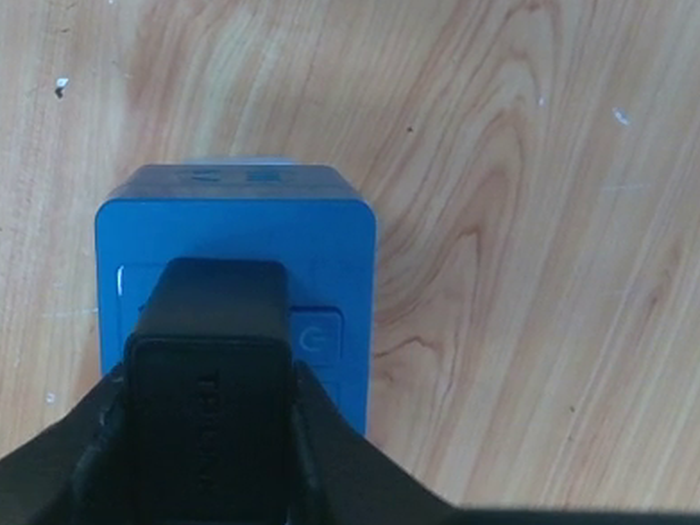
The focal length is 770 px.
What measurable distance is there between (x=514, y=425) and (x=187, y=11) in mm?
177

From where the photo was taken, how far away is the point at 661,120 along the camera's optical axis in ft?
0.852

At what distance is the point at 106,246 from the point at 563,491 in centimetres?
20.2

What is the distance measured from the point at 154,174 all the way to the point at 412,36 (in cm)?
9.6

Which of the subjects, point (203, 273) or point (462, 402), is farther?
point (462, 402)

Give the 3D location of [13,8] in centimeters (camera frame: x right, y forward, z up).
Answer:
(-10.0, 21.8, 7.6)

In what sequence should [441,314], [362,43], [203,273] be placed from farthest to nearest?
[441,314], [362,43], [203,273]

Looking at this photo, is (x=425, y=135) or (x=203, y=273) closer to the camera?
(x=203, y=273)

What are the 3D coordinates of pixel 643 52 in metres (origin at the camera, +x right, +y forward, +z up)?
(0.089, 0.253, 0.065)

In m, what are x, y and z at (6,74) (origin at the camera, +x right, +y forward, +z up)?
(-0.104, 0.223, 0.057)

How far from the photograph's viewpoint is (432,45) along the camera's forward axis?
0.793 ft

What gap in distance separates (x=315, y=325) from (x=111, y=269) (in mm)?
45

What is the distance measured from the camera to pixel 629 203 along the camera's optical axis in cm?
26.5

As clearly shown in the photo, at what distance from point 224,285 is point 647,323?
0.599 feet

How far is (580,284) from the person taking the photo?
270 mm

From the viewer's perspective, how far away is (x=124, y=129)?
9.15 inches

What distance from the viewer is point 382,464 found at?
0.095 metres

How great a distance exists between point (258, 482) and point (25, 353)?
6.16 inches

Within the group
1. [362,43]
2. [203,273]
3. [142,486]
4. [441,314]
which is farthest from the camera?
[441,314]

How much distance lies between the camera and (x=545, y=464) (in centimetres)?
28.5

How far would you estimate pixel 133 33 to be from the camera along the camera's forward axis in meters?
0.226

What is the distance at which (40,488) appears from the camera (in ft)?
0.264

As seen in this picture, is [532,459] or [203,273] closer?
[203,273]
